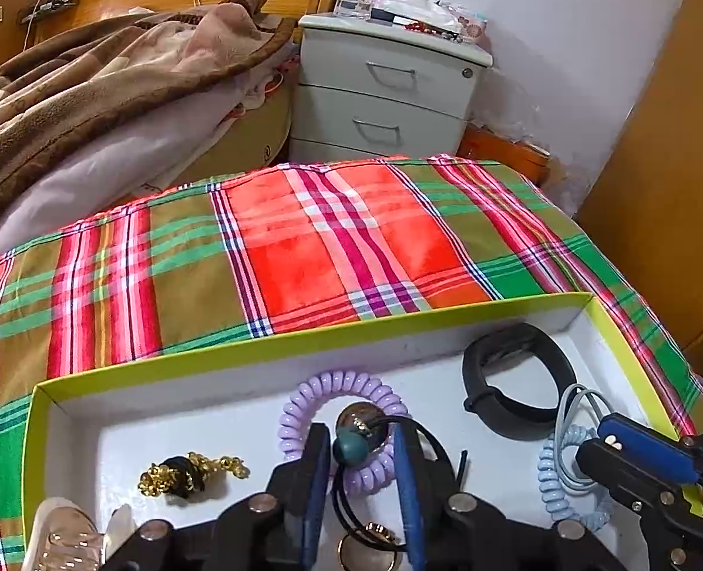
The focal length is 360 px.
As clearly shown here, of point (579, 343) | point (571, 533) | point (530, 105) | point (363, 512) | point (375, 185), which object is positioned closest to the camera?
point (571, 533)

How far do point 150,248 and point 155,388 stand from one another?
0.313ft

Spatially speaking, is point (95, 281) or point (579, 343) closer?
point (95, 281)

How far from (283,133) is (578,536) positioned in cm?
85.8

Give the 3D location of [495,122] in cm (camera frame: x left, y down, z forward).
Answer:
(-41.5, -49.5, 93.2)

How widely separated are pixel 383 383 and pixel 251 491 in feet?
0.235

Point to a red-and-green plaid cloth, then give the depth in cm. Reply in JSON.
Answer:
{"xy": [307, 252], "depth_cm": 19.4}

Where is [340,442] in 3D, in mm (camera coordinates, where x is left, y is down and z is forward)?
(4, 55, 119)

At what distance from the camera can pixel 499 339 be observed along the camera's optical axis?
0.519 ft

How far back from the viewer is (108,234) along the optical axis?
191mm

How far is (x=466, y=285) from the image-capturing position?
0.210 m

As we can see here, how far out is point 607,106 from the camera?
0.913 m

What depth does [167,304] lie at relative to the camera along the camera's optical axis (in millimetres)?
161

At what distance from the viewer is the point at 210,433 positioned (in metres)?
0.125

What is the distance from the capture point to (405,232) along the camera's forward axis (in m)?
0.223

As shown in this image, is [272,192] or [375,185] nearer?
[272,192]

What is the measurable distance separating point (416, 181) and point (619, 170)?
1.141m

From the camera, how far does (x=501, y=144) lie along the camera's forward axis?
937 mm
